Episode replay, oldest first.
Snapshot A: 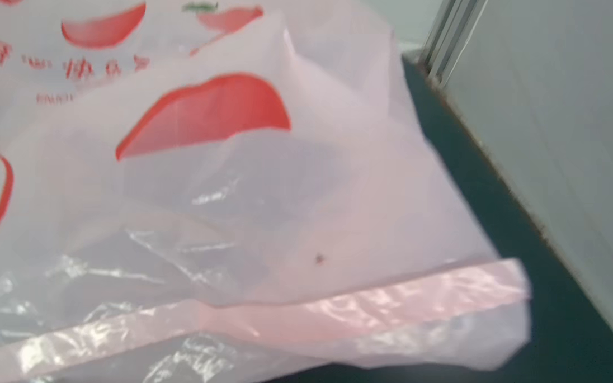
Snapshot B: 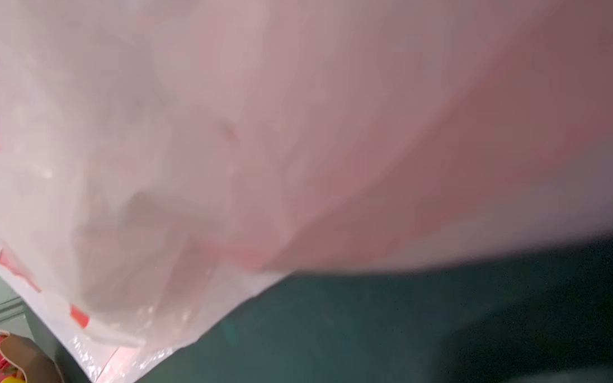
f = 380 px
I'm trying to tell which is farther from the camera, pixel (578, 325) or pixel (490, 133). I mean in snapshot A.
Pixel (490, 133).

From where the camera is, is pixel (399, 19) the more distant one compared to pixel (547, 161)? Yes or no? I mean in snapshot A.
Yes.

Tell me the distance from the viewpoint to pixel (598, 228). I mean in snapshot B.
Around 0.075m.

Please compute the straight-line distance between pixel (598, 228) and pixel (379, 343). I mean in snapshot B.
Around 0.060m.

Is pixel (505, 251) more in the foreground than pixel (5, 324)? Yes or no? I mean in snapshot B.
Yes.

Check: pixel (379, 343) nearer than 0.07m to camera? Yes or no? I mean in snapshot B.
No.

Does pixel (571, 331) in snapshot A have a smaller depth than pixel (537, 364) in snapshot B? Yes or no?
No.

